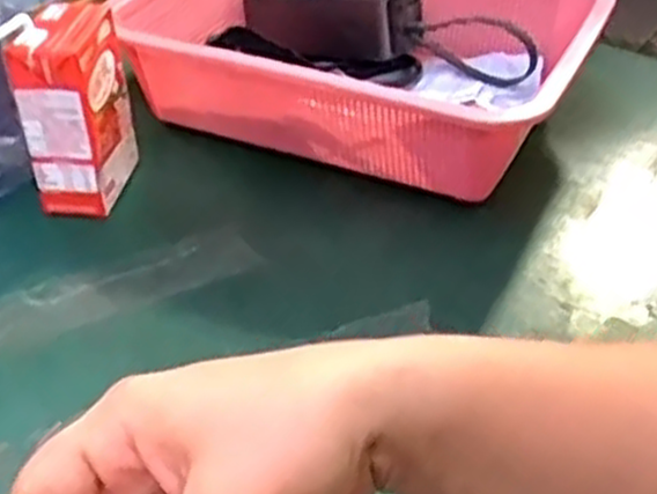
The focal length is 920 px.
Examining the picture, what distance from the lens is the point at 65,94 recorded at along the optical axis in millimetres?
498

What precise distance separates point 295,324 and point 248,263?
0.175ft

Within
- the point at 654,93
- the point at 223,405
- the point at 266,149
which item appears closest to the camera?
the point at 223,405

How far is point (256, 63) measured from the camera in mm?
538

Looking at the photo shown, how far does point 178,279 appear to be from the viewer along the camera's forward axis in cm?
50.3

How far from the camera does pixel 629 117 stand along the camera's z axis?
653mm

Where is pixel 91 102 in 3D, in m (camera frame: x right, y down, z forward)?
(-0.136, -0.083, 0.525)

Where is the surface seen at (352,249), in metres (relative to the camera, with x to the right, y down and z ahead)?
(0.013, 0.001, 0.519)

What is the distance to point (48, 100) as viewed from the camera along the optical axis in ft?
1.646

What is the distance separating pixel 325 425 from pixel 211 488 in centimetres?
3.7

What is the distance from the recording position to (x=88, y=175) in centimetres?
52.9

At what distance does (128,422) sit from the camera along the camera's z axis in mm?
269

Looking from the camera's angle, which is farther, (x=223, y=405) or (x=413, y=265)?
(x=413, y=265)

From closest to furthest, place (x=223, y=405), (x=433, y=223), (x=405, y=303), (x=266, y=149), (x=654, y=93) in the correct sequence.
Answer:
(x=223, y=405) < (x=405, y=303) < (x=433, y=223) < (x=266, y=149) < (x=654, y=93)

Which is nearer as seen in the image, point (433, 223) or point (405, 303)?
point (405, 303)

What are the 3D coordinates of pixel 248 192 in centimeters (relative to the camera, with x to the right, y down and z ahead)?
(-4.9, -3.3, 56.2)

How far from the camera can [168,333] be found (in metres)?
0.473

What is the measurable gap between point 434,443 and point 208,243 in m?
0.274

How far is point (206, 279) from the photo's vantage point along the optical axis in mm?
502

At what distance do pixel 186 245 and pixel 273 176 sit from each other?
7.8 cm

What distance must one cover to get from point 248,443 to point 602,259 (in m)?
0.324

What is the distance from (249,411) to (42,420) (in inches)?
7.86

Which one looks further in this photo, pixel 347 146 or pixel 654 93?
pixel 654 93
